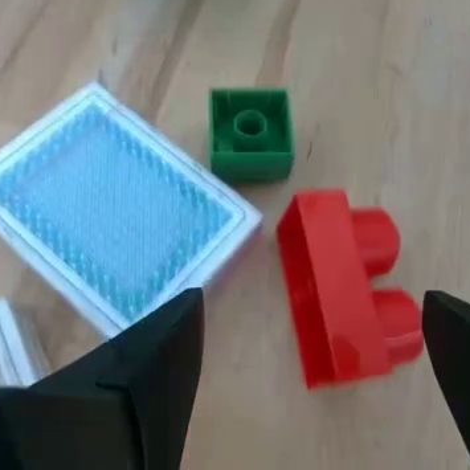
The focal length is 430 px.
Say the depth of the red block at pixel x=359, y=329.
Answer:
136 mm
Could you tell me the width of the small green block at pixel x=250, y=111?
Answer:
33 mm
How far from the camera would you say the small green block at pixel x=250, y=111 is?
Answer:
168 mm
